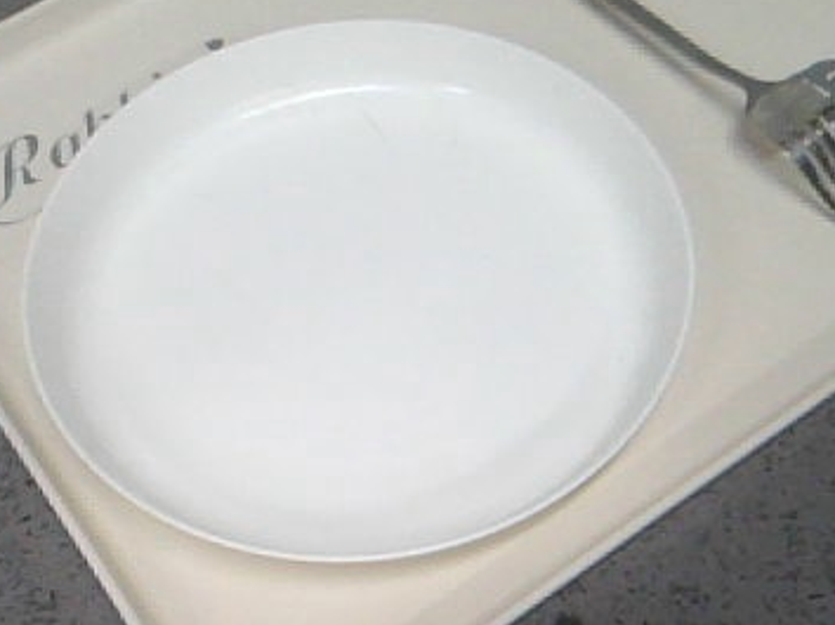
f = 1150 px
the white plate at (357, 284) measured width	7.2 inches
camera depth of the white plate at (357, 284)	13.3 inches
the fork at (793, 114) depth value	13.4 inches
